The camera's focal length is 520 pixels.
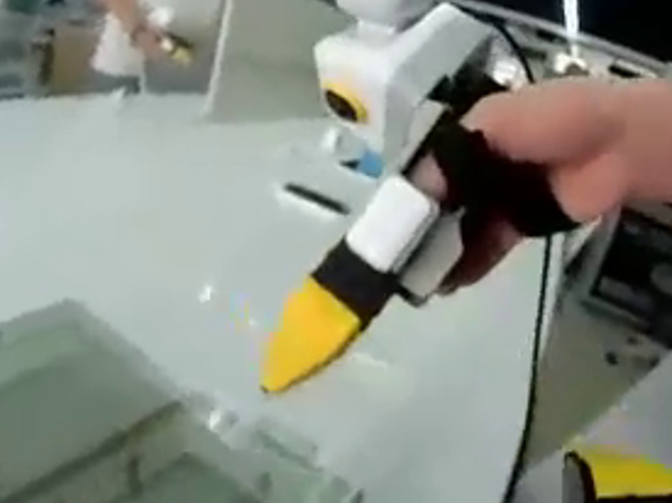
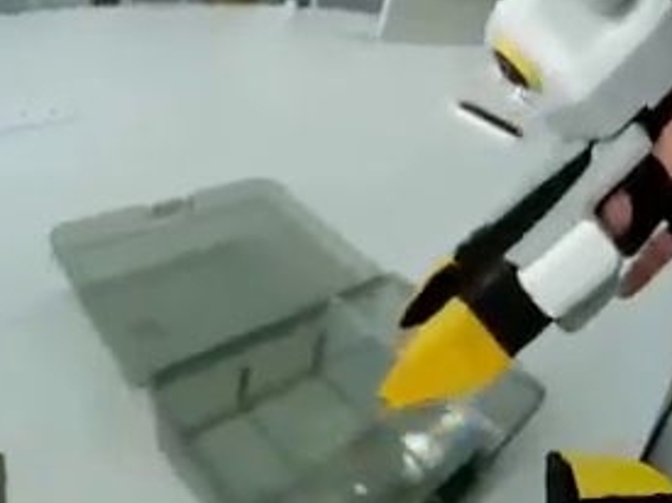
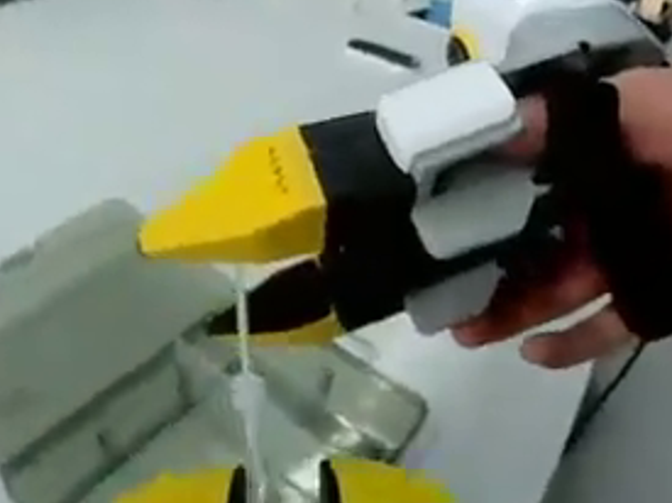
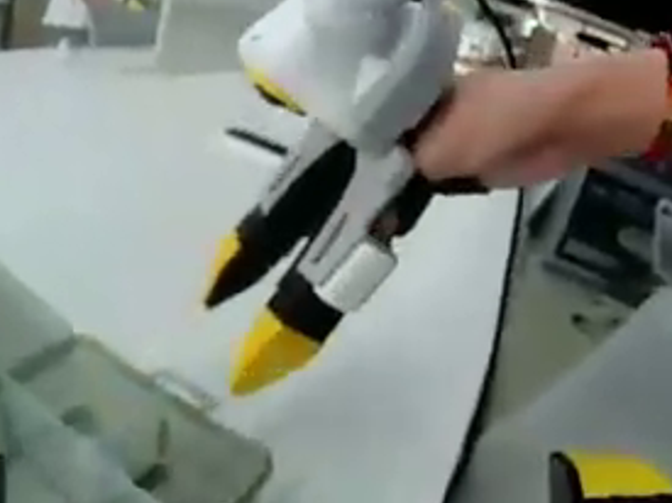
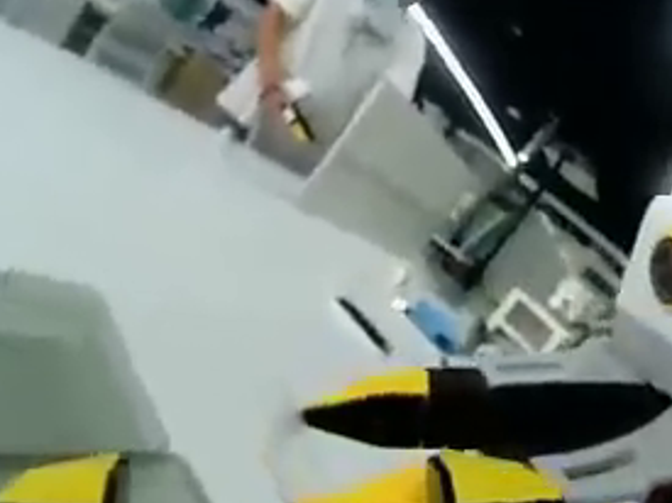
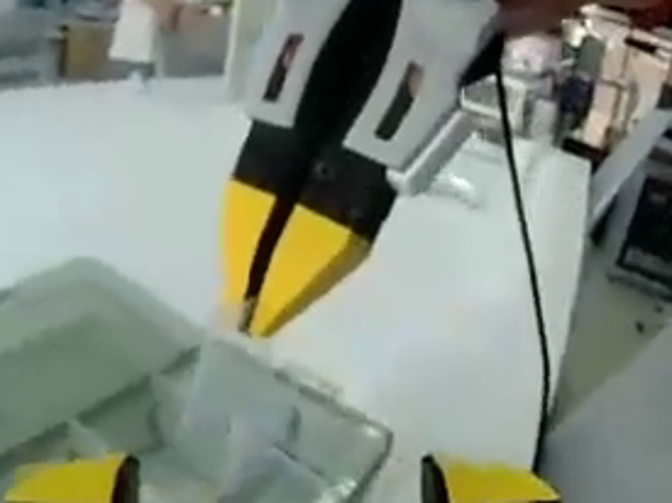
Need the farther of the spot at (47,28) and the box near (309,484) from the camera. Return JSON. {"answer": "spot at (47,28)"}
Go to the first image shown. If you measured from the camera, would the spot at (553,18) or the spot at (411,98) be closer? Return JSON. {"answer": "spot at (411,98)"}
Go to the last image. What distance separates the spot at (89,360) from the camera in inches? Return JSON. {"answer_in": 10.2}
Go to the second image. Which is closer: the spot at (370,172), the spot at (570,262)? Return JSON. {"answer": "spot at (570,262)"}
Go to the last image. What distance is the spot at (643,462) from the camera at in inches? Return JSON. {"answer_in": 9.0}
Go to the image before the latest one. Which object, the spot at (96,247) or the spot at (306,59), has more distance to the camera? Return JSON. {"answer": "spot at (306,59)"}
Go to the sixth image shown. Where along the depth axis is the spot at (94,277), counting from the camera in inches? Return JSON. {"answer_in": 12.7}
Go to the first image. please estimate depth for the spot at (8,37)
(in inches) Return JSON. {"answer_in": 95.9}
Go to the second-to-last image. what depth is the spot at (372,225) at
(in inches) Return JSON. {"answer_in": 58.2}
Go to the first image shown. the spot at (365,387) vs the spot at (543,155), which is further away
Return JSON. {"answer": "spot at (365,387)"}
